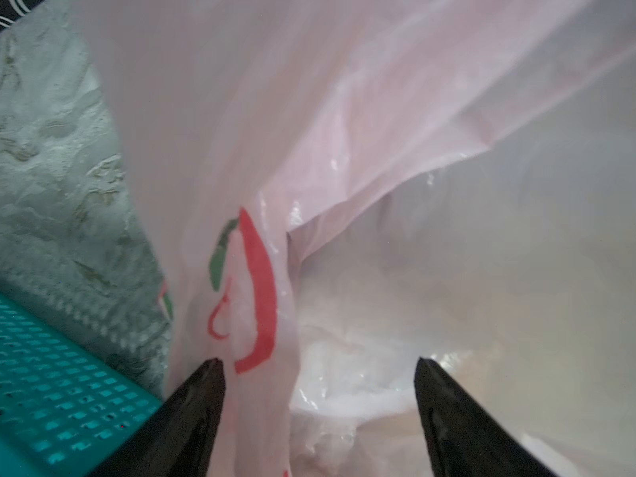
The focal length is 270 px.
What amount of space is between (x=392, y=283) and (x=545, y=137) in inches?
5.41

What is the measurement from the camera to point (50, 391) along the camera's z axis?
170 mm

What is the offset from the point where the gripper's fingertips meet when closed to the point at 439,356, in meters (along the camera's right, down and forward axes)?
(0.081, 0.028, 0.085)

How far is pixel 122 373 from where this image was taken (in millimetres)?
229

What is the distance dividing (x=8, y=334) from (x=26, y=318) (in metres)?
0.03

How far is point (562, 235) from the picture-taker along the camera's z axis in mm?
170

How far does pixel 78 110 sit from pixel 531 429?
442 millimetres

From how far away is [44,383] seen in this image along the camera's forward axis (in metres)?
0.17

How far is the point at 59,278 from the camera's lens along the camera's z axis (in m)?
0.25

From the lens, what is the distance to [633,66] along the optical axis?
0.545ft

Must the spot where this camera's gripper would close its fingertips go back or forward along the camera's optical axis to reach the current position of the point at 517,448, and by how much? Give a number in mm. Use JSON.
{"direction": "back", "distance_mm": 38}

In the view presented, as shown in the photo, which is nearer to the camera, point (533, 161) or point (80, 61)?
point (533, 161)

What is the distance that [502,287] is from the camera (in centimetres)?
17.7

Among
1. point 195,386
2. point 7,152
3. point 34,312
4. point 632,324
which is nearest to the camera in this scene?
point 195,386

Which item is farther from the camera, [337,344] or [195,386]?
[337,344]

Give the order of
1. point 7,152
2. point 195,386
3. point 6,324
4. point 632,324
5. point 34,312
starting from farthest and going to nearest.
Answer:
point 7,152
point 34,312
point 6,324
point 632,324
point 195,386

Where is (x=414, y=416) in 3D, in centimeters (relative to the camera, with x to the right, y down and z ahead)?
(6.5, 11.1, 18.4)

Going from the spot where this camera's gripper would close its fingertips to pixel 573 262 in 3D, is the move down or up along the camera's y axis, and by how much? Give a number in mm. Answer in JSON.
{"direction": "up", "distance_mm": 32}

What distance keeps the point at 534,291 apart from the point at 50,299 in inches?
15.49

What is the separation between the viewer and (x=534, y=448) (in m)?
0.17

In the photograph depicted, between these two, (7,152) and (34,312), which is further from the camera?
(7,152)

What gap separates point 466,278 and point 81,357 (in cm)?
29.8

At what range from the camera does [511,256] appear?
176 millimetres

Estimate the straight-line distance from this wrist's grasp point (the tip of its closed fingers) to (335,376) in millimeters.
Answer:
109

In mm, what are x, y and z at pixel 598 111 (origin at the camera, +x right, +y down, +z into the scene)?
(184, -78, 169)

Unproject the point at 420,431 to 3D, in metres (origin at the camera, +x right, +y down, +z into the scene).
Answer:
(0.068, 0.120, 0.182)
